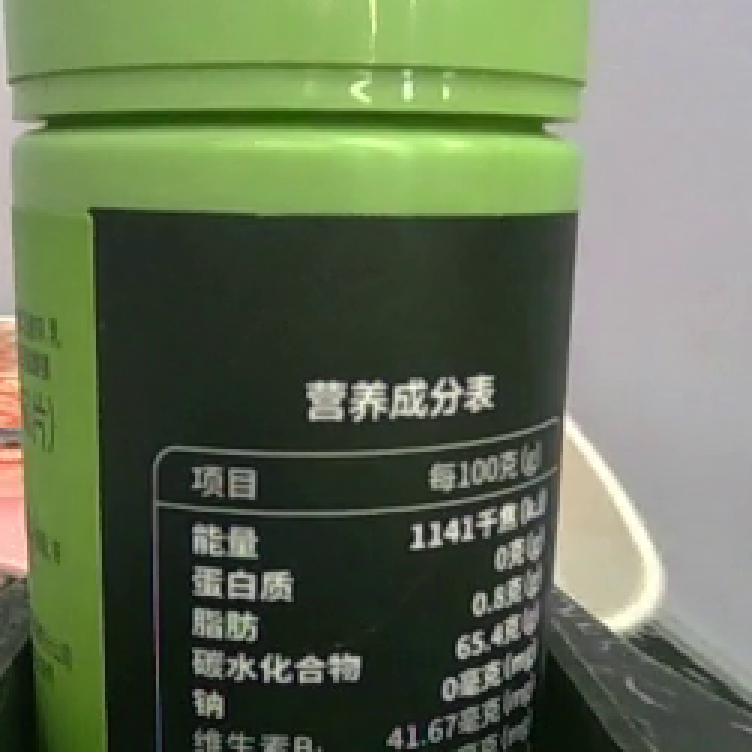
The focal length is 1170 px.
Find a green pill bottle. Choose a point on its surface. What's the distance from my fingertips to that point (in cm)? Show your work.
Where the fingertips would meet: pixel (288, 591), depth ≈ 14.9 cm
Green pill bottle: pixel (295, 46), depth ≈ 8.2 cm
Ahead = object depth − fingertip depth = 8.2 − 14.9 = -6.7 cm
Right of the fingertips ≈ 0.1 cm
Down from the fingertips ≈ -4.7 cm
Distance = √(ahead² + right² + down²) = √((-6.7)² + 0.1² + (-4.7)²) = 8.2 cm
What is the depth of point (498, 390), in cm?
9.2
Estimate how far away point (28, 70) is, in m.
0.092
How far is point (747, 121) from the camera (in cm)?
68.6
